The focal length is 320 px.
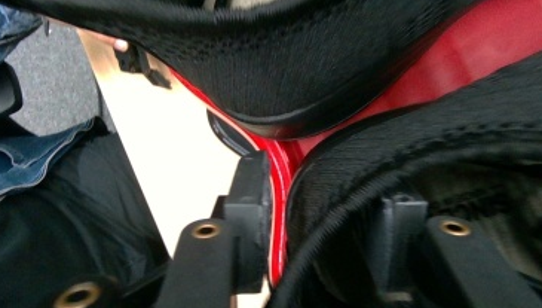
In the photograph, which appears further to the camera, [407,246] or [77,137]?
[77,137]

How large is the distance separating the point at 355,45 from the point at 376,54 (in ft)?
0.04

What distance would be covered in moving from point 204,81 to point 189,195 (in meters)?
0.40

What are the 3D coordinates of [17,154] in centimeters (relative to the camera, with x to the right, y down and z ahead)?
(-39.2, 0.0, 51.0)

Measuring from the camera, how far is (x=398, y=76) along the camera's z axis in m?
0.14

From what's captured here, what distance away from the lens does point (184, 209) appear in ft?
1.57

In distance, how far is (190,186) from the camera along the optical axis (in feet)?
1.58

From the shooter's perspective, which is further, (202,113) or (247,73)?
(202,113)

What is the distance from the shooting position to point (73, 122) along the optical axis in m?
1.05

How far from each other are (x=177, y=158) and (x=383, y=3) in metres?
0.44

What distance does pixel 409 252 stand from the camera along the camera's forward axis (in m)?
0.08

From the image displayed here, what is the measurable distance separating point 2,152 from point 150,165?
9.17 inches

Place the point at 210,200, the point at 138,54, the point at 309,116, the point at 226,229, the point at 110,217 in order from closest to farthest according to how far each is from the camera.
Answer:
the point at 226,229 < the point at 309,116 < the point at 138,54 < the point at 210,200 < the point at 110,217

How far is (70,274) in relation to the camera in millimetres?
468

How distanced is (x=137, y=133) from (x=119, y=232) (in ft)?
0.58

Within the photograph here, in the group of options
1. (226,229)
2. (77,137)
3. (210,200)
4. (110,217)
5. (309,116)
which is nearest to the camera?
(226,229)

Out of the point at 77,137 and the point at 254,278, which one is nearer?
the point at 254,278

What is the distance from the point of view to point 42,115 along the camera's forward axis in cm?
105.4

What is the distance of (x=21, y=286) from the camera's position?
420 millimetres

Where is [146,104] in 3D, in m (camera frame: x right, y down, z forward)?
(-0.188, -0.074, 0.494)

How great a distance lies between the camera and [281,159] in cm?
17.5

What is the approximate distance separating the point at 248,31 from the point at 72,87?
3.930 ft

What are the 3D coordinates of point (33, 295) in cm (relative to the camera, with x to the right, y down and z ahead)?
(-30.7, 18.2, 42.7)
